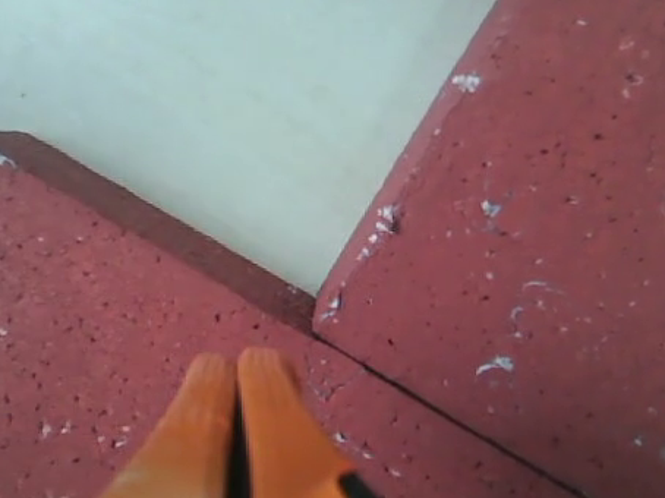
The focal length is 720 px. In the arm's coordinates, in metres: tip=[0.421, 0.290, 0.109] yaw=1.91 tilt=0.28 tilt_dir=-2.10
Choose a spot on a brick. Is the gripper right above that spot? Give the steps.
Brick: at (525, 274)
Spot straight below the gripper: (303, 259)
Offset right in the picture ≈ 0.060 m
Offset up in the picture ≈ 0.008 m, ignoring height (the point only appears below the landing spot because of the viewpoint)
Picture right, in the arm's axes = (cos(yaw), sin(yaw)) = (cos(1.91), sin(1.91)) = (-0.333, 0.943)
Picture up, in the arm's axes = (-sin(yaw), cos(yaw)) = (-0.943, -0.333)
Move = offset right * picture right + offset up * picture up = 0.060 * (-0.333, 0.943) + 0.008 * (-0.943, -0.333) = (-0.028, 0.054) m
Target = tip + move = (0.421, 0.290) + (-0.028, 0.054) = (0.393, 0.344) m
Length of the move = sqrt((-0.028)^2 + 0.054^2) = 0.061 m
Lined up (within 0.02 m)? 0.061 >= 0.02, so no
